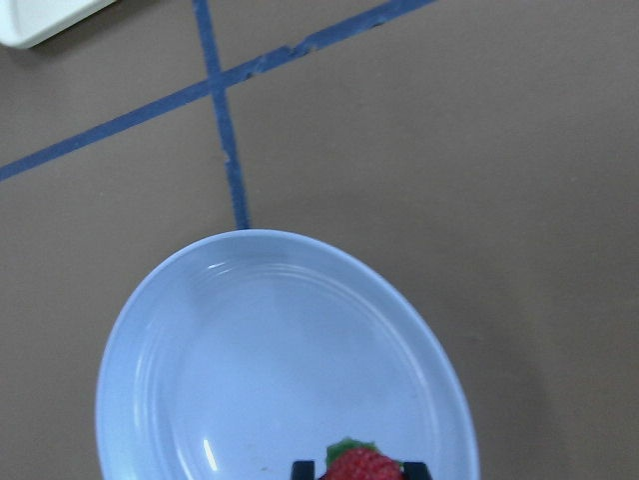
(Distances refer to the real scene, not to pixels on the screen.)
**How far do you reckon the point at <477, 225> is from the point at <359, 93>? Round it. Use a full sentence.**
The real-world distance between the point at <477, 225> and the point at <359, 93> is approximately 9 cm.

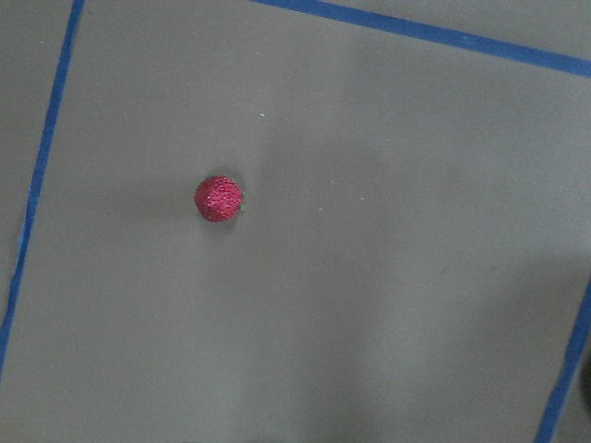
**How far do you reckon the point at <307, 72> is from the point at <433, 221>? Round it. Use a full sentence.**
The real-world distance between the point at <307, 72> and the point at <433, 221> is approximately 13 cm.

